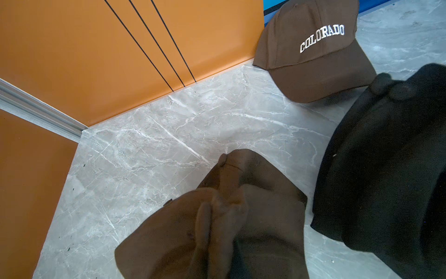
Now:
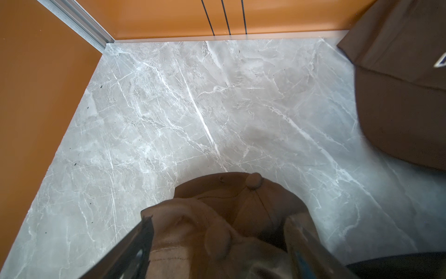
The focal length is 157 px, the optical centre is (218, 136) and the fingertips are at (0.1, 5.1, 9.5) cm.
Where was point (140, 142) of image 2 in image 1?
[136, 189]
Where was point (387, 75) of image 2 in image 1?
[284, 66]
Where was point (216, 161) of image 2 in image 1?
[207, 167]
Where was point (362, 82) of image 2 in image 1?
[275, 76]
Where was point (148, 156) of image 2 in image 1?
[148, 196]
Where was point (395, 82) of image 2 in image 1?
[289, 68]
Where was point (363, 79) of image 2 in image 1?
[275, 74]
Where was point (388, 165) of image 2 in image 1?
[312, 110]
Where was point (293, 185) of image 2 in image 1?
[267, 151]
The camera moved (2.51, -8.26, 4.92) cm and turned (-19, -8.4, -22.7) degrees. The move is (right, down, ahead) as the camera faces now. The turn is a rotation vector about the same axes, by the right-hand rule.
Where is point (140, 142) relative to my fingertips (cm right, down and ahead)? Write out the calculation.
Match in image 1: (136, 189)
Lens distortion: small, but non-square pixels can throw off triangulation
Estimated depth ≈ 30.1 cm
Right of the camera ≈ -14.9 cm
Down from the camera ≈ 1.0 cm
Offset = (right, down, depth) - fingertips = (-14.9, 1.0, 30.1) - (0.1, 5.1, 9.5) = (-15.0, -4.1, 20.6) cm
Would closing now pinch that exact spot? no
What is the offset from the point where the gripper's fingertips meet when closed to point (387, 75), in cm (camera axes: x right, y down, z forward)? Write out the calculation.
Match in image 1: (284, 66)
Lens distortion: small, but non-square pixels can throw off triangulation
Estimated depth ≈ 19.5 cm
Right of the camera ≈ 21.2 cm
Down from the camera ≈ -7.0 cm
Offset = (right, down, depth) - fingertips = (21.2, -7.0, 19.5) - (0.1, 5.1, 9.5) = (21.1, -12.1, 10.0) cm
Would closing now pinch that exact spot? no
